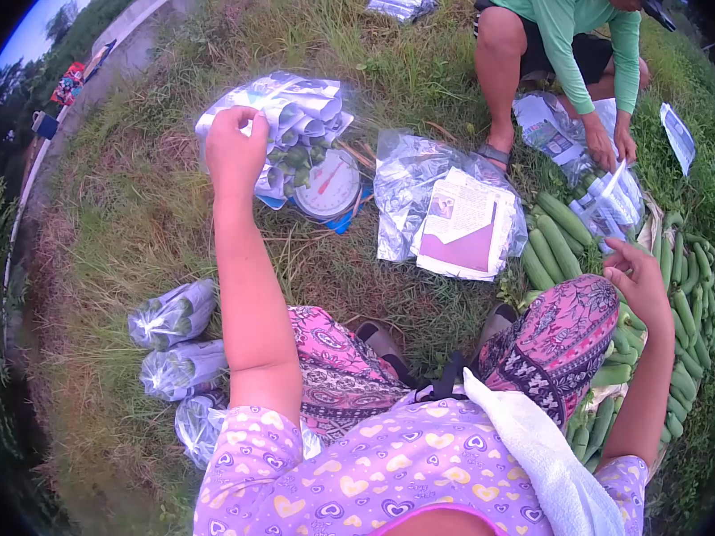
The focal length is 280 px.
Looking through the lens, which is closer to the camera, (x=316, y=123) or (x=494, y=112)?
(x=316, y=123)

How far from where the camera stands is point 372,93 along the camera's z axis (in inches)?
33.25

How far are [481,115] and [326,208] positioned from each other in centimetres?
60.7

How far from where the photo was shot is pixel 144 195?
0.936m

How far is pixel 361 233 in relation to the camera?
0.781m

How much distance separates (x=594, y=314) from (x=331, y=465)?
0.377m

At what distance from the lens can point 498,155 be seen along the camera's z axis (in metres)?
0.717

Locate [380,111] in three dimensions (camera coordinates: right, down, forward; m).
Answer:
(0.072, -0.518, 0.800)

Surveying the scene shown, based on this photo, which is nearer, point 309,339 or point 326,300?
point 309,339

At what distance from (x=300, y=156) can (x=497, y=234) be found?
56.3 centimetres

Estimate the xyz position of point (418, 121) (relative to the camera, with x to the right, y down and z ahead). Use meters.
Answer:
(0.184, -0.449, 0.741)

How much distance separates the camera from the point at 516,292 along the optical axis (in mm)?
693

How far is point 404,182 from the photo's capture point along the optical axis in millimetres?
711

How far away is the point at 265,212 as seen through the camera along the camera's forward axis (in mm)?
813

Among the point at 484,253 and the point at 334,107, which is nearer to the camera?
the point at 334,107

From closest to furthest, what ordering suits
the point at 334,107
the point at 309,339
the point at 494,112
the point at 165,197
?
the point at 309,339
the point at 334,107
the point at 494,112
the point at 165,197

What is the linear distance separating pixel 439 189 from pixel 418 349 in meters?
0.445

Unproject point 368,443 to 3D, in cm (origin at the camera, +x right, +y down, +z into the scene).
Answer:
(1.0, 18.0, 24.1)

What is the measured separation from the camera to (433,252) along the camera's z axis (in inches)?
27.69

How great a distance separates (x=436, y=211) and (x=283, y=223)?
0.465m

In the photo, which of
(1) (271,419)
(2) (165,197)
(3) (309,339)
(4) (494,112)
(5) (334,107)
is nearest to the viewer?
(1) (271,419)

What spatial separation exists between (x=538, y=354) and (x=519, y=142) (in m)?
0.709

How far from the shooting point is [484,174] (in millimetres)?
739
